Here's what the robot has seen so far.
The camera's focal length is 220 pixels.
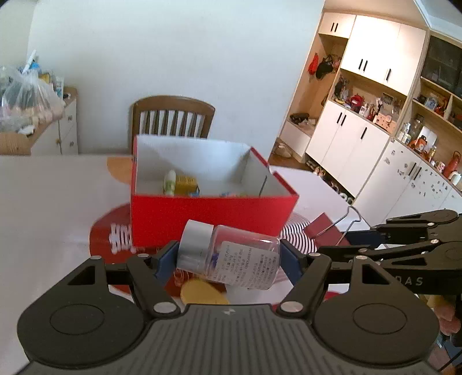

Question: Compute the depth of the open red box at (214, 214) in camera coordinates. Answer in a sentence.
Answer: From the look of it, the open red box at (214, 214) is 32 cm from the camera.

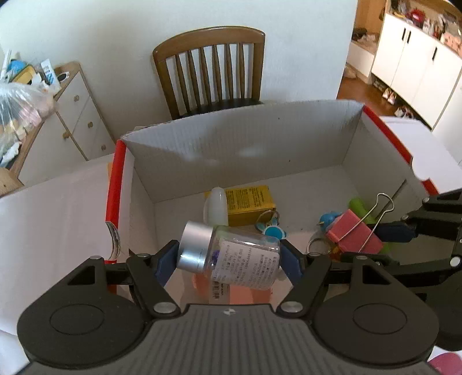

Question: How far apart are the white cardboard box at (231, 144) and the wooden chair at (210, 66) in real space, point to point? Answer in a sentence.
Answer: The distance separating the white cardboard box at (231, 144) and the wooden chair at (210, 66) is roughly 77 cm.

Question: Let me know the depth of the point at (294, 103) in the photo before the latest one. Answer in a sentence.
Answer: The distance from the camera to the point at (294, 103) in the photo before the latest one comes out to 293 cm.

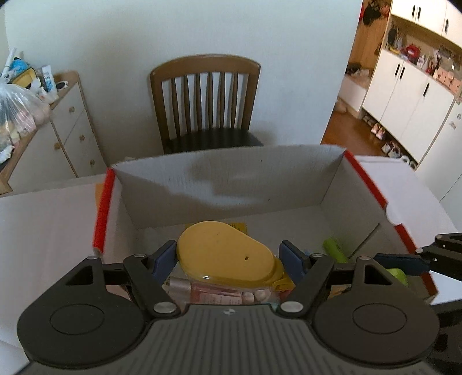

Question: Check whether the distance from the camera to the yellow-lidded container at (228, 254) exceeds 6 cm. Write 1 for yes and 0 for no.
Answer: 1

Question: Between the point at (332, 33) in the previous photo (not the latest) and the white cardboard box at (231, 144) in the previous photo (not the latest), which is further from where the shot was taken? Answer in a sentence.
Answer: Between the white cardboard box at (231, 144) in the previous photo (not the latest) and the point at (332, 33) in the previous photo (not the latest), the object deeper in the scene is the point at (332, 33) in the previous photo (not the latest).

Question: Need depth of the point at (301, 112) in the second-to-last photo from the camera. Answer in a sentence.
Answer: Along the camera's viewing axis, the point at (301, 112) in the second-to-last photo is 21 cm out.

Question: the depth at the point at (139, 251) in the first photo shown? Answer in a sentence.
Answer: The distance from the camera to the point at (139, 251) in the first photo shown is 32 cm.

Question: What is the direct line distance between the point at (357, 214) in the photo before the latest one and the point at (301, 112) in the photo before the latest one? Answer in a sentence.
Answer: The real-world distance between the point at (357, 214) in the photo before the latest one and the point at (301, 112) in the photo before the latest one is approximately 14 cm.

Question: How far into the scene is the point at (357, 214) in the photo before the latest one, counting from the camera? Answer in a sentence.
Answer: Seen from the camera, the point at (357, 214) in the photo before the latest one lies at a depth of 23 cm.

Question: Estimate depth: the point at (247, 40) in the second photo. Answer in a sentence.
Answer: The camera sees the point at (247, 40) in the second photo at a depth of 70 cm.

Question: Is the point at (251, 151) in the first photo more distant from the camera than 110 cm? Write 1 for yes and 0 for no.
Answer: 0

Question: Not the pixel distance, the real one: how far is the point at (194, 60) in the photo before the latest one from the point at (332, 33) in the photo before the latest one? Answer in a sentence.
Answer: From the point at (194, 60) in the photo before the latest one to the point at (332, 33) in the photo before the latest one it is 68 cm.

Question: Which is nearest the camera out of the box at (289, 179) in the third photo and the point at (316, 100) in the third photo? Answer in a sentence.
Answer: Of the two, the box at (289, 179) in the third photo and the point at (316, 100) in the third photo, the one nearest the camera is the box at (289, 179) in the third photo.

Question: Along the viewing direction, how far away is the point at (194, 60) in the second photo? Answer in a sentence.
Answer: From where the picture was taken, the point at (194, 60) in the second photo is about 76 cm away.

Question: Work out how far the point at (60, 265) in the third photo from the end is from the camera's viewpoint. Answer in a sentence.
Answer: Seen from the camera, the point at (60, 265) in the third photo from the end lies at a depth of 24 cm.

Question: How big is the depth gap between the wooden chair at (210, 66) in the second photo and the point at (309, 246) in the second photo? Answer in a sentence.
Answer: The range offset of the wooden chair at (210, 66) in the second photo beyond the point at (309, 246) in the second photo is 59 cm.

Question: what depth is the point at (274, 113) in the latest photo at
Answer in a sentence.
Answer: The point at (274, 113) in the latest photo appears at a camera distance of 104 cm.

